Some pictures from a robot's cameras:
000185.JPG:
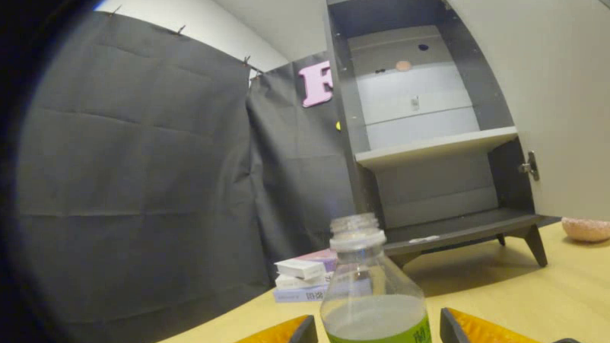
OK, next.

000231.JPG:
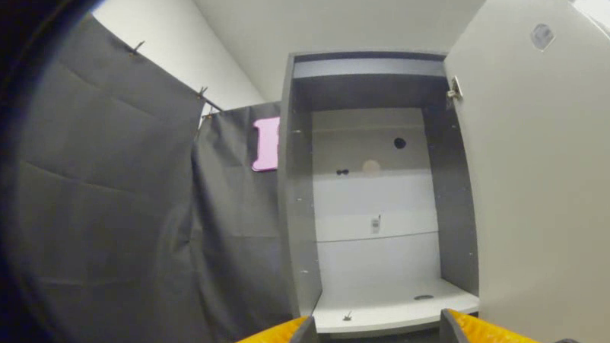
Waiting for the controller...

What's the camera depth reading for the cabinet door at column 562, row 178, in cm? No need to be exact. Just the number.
16
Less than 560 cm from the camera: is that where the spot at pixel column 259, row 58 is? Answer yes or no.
Yes
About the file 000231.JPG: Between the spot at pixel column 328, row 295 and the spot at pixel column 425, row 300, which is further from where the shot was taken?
spot at pixel column 328, row 295
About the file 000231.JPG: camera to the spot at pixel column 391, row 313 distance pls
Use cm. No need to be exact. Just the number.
41
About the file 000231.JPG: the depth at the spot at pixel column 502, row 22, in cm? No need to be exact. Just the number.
23
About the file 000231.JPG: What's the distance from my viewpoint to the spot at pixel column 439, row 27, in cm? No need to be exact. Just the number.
180
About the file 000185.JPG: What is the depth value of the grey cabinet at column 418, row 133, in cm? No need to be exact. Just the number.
71
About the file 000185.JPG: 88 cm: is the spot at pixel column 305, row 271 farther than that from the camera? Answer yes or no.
No
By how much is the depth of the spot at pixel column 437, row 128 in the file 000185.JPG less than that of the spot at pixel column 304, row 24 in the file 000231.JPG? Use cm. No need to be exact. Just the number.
135
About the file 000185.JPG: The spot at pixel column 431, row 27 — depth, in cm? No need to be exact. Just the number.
76
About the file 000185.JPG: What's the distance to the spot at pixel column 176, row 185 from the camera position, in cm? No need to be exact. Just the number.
94
